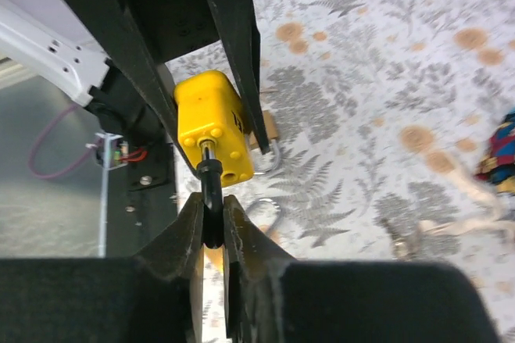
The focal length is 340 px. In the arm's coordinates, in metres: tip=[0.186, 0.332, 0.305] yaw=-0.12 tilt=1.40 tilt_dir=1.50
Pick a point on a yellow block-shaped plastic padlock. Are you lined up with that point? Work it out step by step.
Yellow block-shaped plastic padlock: at (208, 100)
Going straight down, the gripper lands at: (292, 293)
Gap right in the picture ~ 0.004 m
Gap up in the picture ~ 0.038 m
Picture right, in the arm's axes = (cos(yaw), sin(yaw)) = (cos(-0.12), sin(-0.12)) = (0.993, -0.120)
Picture up, in the arm's axes = (-sin(yaw), cos(yaw)) = (0.120, 0.993)
Move = gap right * picture right + gap up * picture up = 0.004 * (0.993, -0.120) + 0.038 * (0.120, 0.993) = (0.009, 0.037) m
New position = tip + move = (0.186, 0.332) + (0.009, 0.037) = (0.195, 0.369) m
Length of the move = sqrt(0.009**2 + 0.037**2) = 0.038 m
Lined up (within 0.02 m)? 0.038 >= 0.02, so no
